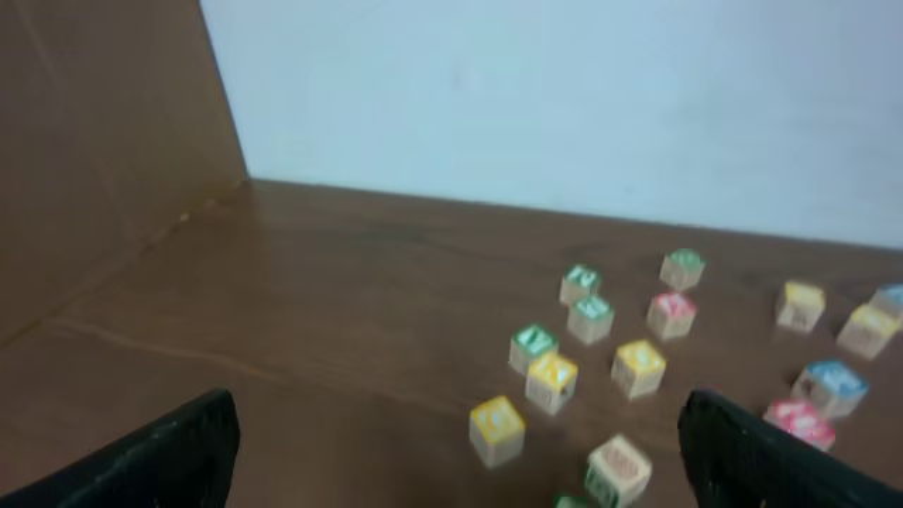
Q1. The yellow cube at pixel column 638, row 371, left of the hand or right of it?
A1. right

Q2. What's the approach-axis offset to the yellow cube at pixel column 638, row 371 from the fingertips, in millimetres? Digits only.
A2. 212

